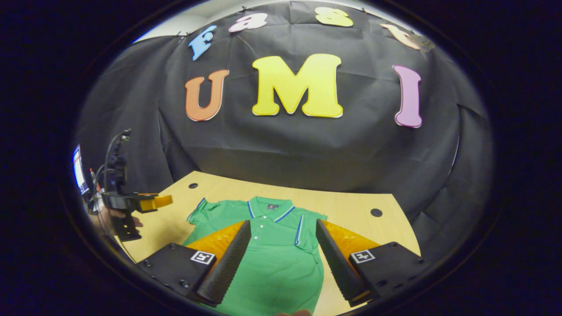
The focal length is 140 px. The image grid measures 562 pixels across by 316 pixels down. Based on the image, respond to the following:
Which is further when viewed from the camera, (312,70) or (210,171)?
(210,171)

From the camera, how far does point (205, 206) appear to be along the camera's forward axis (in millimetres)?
451

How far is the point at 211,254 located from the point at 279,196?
0.503 m

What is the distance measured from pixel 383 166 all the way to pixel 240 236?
599 mm

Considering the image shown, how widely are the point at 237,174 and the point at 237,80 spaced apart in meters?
0.496

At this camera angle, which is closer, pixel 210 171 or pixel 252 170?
pixel 252 170

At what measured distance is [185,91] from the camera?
53.5 cm

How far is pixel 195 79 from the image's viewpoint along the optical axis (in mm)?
503

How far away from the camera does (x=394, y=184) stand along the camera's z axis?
19.59 inches

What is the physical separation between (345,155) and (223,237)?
19.91 inches

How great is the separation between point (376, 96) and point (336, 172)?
1.251ft

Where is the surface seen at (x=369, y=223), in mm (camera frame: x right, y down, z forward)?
(311, 247, 382)

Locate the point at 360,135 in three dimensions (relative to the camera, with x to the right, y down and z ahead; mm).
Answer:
(288, -109, 452)

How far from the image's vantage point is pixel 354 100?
412mm

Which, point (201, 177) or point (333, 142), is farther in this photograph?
point (201, 177)

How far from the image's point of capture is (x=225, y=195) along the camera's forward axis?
21.60 inches

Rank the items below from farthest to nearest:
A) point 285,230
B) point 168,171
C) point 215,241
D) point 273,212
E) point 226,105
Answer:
point 168,171 → point 226,105 → point 273,212 → point 285,230 → point 215,241

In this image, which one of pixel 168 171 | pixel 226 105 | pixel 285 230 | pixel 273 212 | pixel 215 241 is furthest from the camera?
pixel 168 171

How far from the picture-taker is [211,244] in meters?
0.086

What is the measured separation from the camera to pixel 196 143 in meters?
0.630

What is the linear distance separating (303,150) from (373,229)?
0.428 metres

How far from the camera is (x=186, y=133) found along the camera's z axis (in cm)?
62.3

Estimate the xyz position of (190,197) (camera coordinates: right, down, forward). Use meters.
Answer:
(-0.403, 0.179, 0.503)
